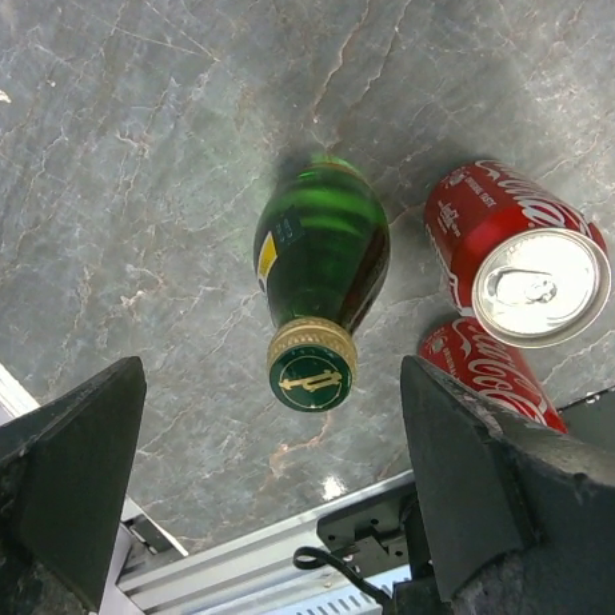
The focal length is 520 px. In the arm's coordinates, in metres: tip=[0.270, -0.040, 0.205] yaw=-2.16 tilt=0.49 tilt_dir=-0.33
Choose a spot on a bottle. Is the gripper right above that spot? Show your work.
Bottle: pixel (319, 262)
Going straight down, the gripper lands at: (273, 345)
Gap right in the picture ≈ 0.011 m
Gap up in the picture ≈ 0.009 m
Picture right, in the arm's axes = (cos(yaw), sin(yaw)) = (cos(-2.16), sin(-2.16)) = (-0.556, -0.831)
Picture up, in the arm's axes = (-sin(yaw), cos(yaw)) = (0.831, -0.556)
Move = gap right * picture right + gap up * picture up = 0.011 * (-0.556, -0.831) + 0.009 * (0.831, -0.556) = (0.001, -0.014) m
New position = tip + move = (0.270, -0.040) + (0.001, -0.014) = (0.271, -0.054) m
Length of the move = sqrt(0.001^2 + (-0.014)^2) = 0.014 m
Lined up (within 0.02 m)? 0.014 < 0.02, so yes
